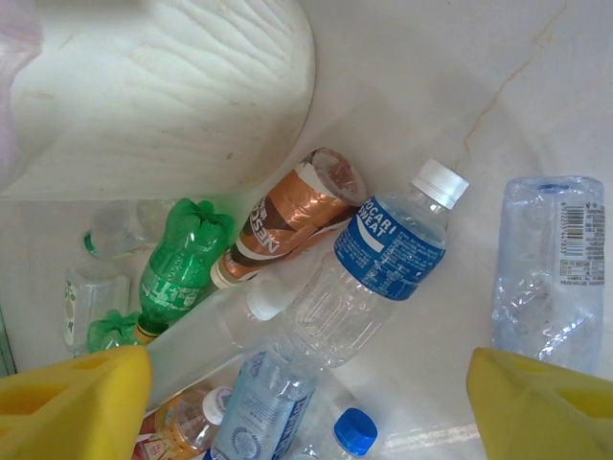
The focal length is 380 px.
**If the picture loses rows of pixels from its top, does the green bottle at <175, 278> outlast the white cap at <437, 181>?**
yes

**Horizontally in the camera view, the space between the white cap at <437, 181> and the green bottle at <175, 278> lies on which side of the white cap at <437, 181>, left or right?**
left

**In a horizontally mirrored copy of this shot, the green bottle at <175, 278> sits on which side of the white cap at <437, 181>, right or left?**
right

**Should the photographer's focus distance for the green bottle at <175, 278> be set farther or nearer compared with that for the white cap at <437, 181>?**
farther

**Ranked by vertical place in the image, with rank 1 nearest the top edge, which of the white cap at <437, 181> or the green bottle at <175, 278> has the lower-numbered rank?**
the white cap

